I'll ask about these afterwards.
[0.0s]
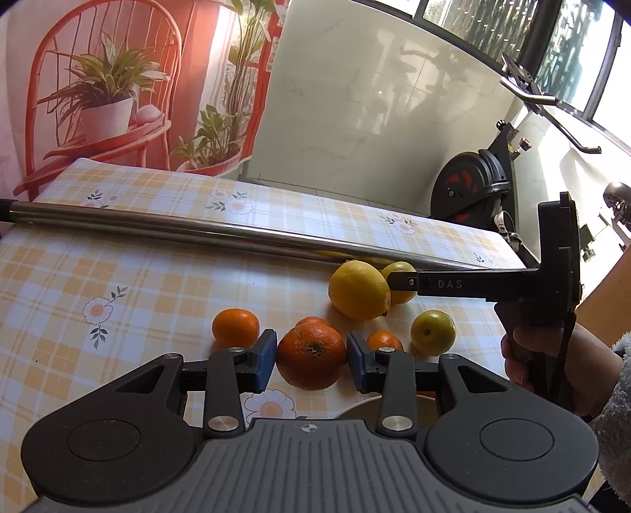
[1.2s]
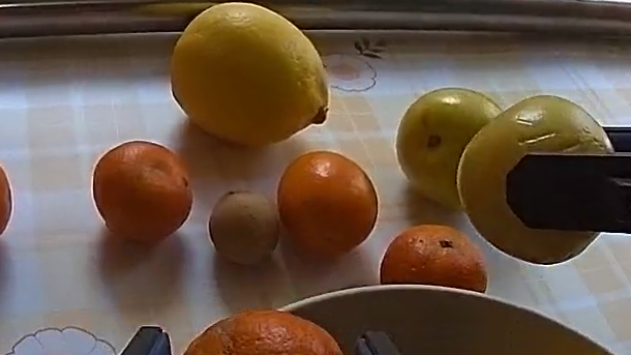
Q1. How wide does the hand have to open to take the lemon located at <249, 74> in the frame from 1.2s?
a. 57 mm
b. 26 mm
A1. a

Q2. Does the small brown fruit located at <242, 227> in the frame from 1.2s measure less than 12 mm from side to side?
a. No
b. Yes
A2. a

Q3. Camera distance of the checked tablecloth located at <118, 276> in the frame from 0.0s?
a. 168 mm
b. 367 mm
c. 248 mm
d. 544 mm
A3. c

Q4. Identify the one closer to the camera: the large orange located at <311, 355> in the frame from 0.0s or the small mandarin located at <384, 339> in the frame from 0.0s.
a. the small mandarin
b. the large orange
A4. b

